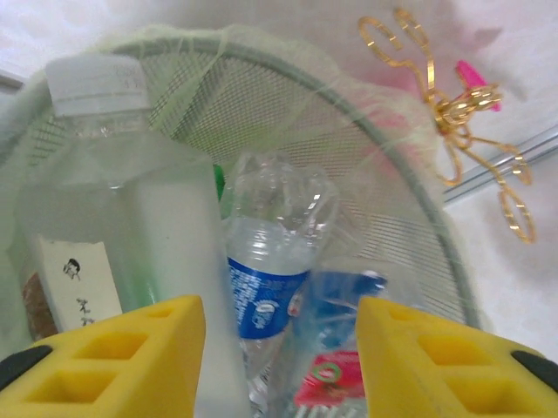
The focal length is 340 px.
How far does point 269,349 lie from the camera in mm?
174

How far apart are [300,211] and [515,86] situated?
480 mm

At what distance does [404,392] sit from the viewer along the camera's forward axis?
6.1cm

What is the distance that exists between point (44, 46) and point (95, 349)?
16.46 inches

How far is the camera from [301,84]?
0.229 metres

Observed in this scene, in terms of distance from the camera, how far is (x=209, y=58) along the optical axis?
0.187 metres

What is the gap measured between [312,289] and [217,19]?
308mm

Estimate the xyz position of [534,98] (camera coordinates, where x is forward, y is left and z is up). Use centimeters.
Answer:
(50.3, -38.3, 16.2)

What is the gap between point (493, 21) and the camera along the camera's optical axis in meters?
0.379

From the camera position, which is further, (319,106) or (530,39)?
(530,39)

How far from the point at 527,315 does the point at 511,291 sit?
0.045 m

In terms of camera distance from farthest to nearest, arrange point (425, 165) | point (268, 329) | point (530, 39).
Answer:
1. point (530, 39)
2. point (425, 165)
3. point (268, 329)

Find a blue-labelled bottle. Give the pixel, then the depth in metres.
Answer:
(265, 279), 0.159 metres

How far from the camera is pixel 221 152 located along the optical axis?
10.68 inches

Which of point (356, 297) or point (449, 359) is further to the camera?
point (356, 297)

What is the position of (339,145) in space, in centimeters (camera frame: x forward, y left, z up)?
(25.7, -4.6, 4.6)

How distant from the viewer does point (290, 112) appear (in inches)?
9.71

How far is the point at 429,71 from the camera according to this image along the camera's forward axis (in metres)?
0.420

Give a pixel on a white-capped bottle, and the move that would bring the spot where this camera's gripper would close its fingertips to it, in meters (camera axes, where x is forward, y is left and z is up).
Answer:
[96,166], offset (0.008, 0.056, 0.042)
